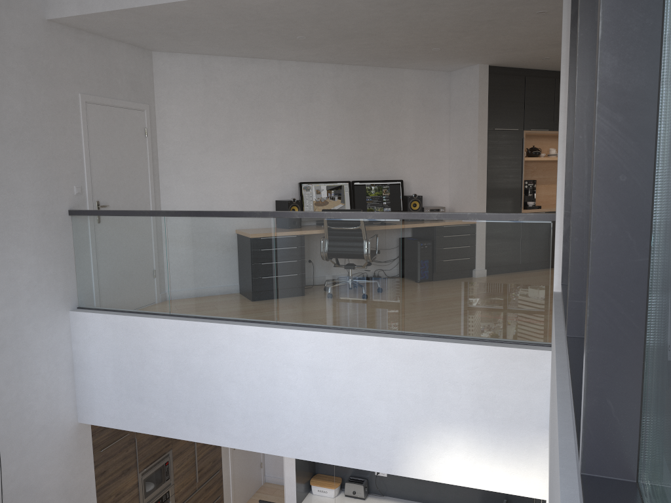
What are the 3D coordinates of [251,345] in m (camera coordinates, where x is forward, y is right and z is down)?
(4.60, -0.67, 0.74)

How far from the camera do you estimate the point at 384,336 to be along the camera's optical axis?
4233mm

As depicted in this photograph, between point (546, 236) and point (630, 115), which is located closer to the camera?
point (630, 115)

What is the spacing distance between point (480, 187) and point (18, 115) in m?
5.22

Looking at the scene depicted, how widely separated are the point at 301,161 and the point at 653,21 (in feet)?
19.5

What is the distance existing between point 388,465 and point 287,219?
2.00 metres

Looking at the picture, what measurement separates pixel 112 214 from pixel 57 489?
2.49 meters

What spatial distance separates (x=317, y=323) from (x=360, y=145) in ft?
11.3

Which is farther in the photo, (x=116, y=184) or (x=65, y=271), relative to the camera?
(x=116, y=184)

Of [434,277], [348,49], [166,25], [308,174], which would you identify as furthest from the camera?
[308,174]

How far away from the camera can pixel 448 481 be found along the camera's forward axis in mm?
4184

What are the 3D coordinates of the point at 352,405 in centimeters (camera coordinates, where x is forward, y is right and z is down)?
(437, 13, 116)

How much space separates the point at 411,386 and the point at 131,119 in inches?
153

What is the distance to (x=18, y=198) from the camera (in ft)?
15.3

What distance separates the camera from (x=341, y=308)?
14.5ft

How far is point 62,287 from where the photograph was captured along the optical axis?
5126 millimetres

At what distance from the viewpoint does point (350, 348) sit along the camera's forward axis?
4314 millimetres

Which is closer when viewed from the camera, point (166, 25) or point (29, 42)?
point (29, 42)

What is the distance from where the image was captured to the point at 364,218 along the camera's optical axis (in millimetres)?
4222

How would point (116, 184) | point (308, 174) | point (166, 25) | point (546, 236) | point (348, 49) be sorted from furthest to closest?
point (308, 174) → point (348, 49) → point (116, 184) → point (166, 25) → point (546, 236)

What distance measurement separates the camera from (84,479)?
544 centimetres

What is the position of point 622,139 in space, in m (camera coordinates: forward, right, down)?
(1.27, 0.63, -0.24)

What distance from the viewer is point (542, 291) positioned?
12.8ft
